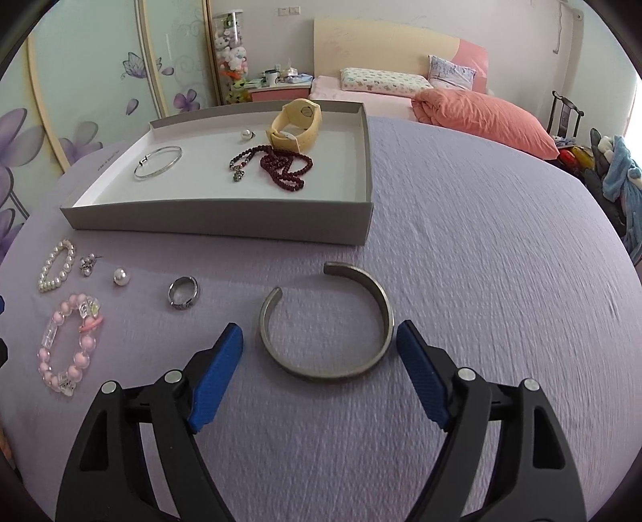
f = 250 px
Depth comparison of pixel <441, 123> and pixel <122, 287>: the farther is pixel <441, 123>.
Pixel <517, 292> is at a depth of 13.0cm.
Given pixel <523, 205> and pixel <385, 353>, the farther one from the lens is pixel <523, 205>.
